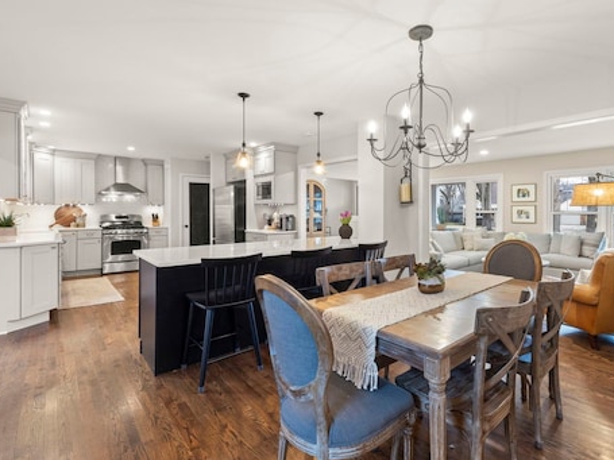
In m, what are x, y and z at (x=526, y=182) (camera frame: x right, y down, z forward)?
(4.38, -0.94, 6.61)

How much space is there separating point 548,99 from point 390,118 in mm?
1714

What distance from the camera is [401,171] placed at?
4.40 meters

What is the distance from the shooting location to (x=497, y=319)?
4.24ft

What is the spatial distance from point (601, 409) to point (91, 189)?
8.18 meters

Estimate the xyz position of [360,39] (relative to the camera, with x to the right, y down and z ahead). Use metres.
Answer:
(0.38, -1.29, 2.34)

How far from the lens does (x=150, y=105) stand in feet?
13.5

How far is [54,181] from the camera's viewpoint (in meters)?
7.14

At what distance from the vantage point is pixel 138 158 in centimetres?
787

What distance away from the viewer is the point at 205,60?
282 cm

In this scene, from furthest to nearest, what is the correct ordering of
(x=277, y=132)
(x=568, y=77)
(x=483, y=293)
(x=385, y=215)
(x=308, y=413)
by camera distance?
(x=277, y=132) → (x=385, y=215) → (x=568, y=77) → (x=483, y=293) → (x=308, y=413)

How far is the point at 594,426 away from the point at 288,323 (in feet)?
6.44

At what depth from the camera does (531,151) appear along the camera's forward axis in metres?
6.07

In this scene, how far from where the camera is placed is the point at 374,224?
4.34m

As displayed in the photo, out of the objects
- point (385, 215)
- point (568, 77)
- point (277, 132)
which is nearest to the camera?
point (568, 77)

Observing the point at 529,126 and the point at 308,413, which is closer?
the point at 308,413

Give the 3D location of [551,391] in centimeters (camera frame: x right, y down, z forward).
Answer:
(150, 99, 209)

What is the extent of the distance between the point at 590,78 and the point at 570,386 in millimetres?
2393

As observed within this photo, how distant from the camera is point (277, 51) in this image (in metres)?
2.61

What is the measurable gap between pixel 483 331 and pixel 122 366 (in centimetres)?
286

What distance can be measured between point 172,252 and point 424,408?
243 centimetres

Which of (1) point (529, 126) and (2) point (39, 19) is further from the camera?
(1) point (529, 126)

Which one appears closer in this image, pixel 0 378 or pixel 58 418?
pixel 58 418
